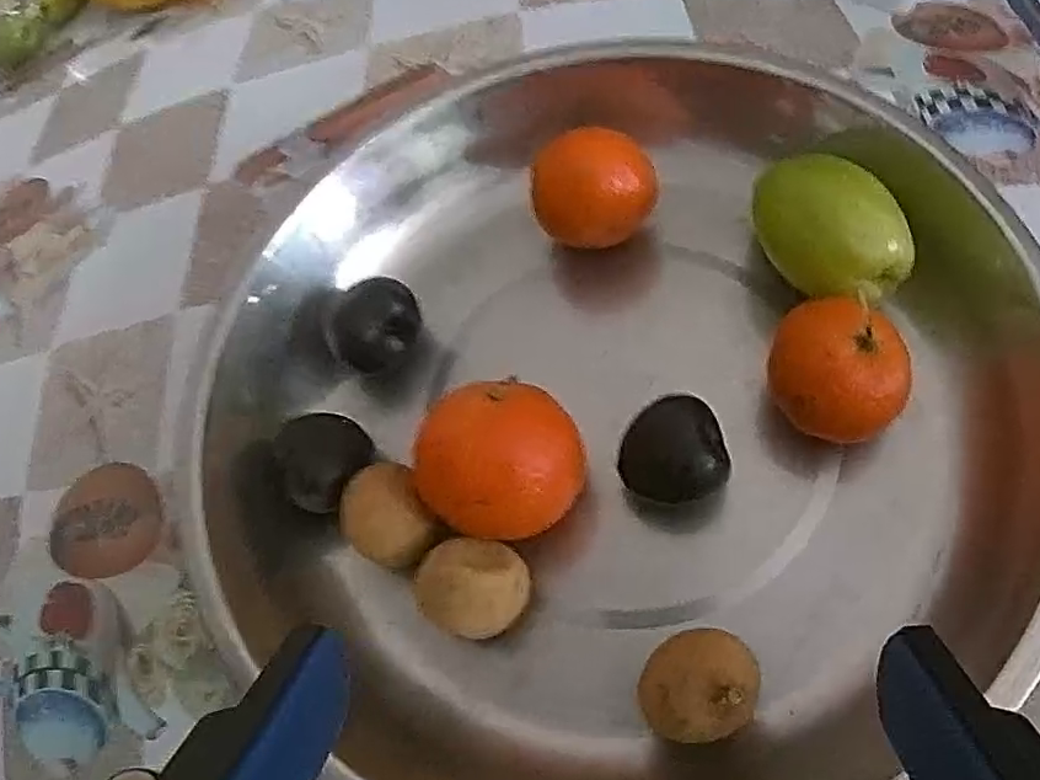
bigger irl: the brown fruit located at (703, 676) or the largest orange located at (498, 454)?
the largest orange
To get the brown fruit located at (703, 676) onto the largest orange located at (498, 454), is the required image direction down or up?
up
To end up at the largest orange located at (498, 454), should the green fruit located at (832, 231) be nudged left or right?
left
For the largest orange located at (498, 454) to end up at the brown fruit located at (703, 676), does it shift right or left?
right
